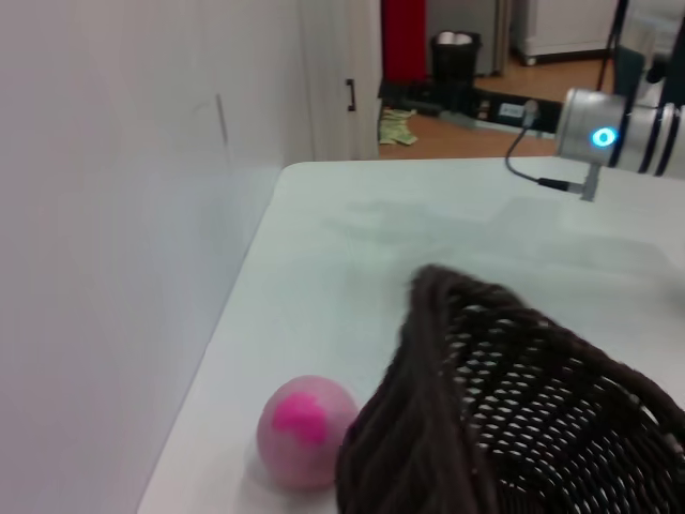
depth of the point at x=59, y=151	314 mm
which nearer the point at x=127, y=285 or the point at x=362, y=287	The point at x=127, y=285
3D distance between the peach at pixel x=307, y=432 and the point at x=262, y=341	168 mm
